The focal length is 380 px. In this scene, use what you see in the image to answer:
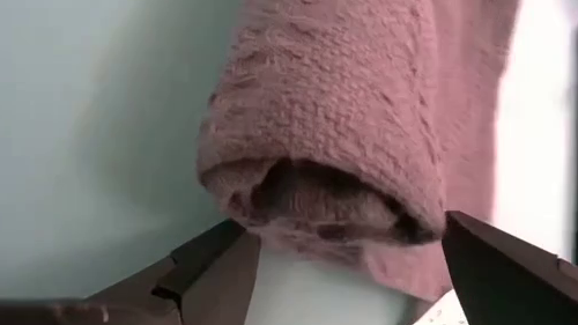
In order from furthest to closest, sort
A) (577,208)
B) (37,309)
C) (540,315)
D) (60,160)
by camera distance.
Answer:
(577,208), (60,160), (540,315), (37,309)

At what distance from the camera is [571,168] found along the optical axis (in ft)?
1.451

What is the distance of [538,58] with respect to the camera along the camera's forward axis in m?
0.379

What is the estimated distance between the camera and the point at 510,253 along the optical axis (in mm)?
73

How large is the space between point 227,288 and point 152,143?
45mm

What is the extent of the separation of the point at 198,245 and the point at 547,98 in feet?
1.458

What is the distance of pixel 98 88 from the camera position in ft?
0.310

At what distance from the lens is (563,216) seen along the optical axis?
393 millimetres

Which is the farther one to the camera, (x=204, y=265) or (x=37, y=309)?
(x=204, y=265)

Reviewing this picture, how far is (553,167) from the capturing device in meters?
0.381

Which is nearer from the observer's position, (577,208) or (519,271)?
(519,271)

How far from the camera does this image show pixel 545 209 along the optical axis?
34.5cm

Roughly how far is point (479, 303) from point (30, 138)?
0.347 ft

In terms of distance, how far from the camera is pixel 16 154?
8.2 centimetres

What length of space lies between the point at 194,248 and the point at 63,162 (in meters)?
0.037

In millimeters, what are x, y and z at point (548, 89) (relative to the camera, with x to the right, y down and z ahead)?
(293, -82, 400)

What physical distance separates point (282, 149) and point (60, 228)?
5.4 cm

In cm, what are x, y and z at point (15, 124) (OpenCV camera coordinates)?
(-5.7, -0.8, 8.3)

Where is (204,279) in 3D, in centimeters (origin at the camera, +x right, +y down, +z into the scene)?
(-1.5, 2.1, 6.8)

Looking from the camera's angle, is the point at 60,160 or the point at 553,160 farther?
the point at 553,160

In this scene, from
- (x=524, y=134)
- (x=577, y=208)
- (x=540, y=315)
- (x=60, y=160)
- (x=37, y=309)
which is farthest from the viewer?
(x=577, y=208)

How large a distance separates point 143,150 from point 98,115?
0.53 inches

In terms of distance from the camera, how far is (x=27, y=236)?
83 millimetres
